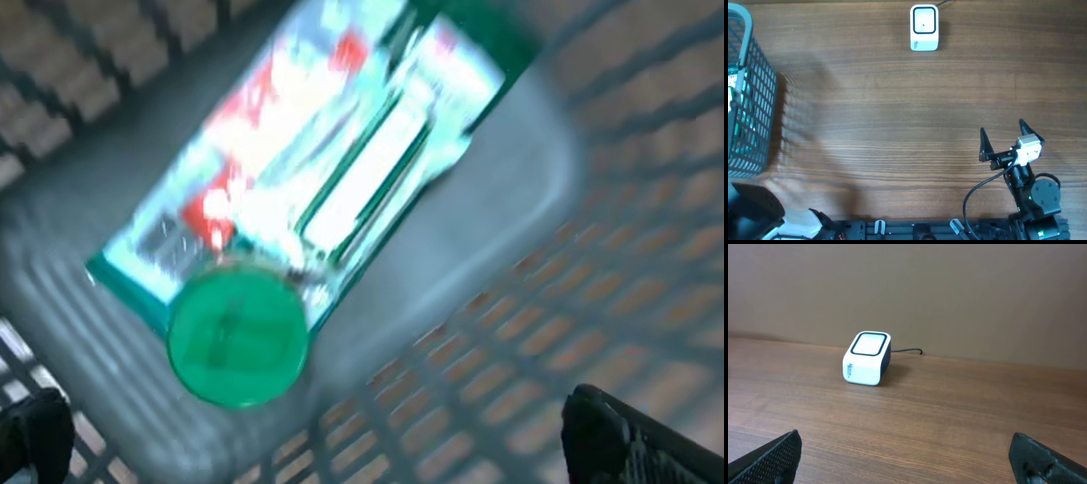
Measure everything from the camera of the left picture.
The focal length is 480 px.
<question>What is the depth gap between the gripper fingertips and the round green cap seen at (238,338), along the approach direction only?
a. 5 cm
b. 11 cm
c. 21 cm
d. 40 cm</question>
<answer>b.</answer>
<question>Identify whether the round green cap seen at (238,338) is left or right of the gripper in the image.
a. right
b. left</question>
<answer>b.</answer>
